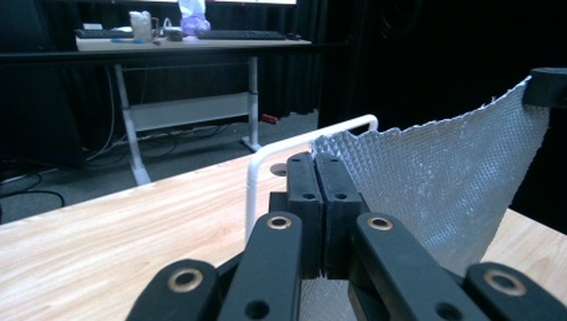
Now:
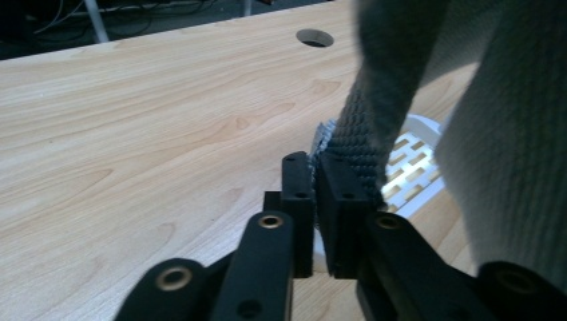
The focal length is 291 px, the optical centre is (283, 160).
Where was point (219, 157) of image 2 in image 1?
[211, 252]
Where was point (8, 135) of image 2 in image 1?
[94, 244]
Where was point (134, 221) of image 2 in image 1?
hidden
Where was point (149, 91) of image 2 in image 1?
[172, 214]
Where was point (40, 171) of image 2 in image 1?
[110, 264]
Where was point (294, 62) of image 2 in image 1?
[266, 188]
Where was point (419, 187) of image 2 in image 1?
hidden
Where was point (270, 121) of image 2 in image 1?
[244, 229]
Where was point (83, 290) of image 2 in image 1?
out of view
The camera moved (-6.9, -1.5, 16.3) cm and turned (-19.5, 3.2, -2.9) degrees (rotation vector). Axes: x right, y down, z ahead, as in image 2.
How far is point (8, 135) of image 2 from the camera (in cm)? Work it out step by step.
Same point in image 1: (94, 244)
Lens distortion: small
Without the rotation = (94, 244) rotated by (19.5, -3.2, 2.9) degrees = (75, 134)
Parallax in x = 75 - 8 = 67 px
Pixels from centre = 75 - 283 = -208 px
Depth = (focal length * move right - pixels from centre * move ahead) / parallax = (291 * (-6.9) - (-208) * 16.3) / 67 = (-2007.9 - (-3390.4)) / 67 = 1382.5 / 67 = 20.6 cm
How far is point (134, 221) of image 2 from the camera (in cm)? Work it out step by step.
Same point in image 1: hidden, so can't triangulate
Estimated depth ≈ 18.0 cm
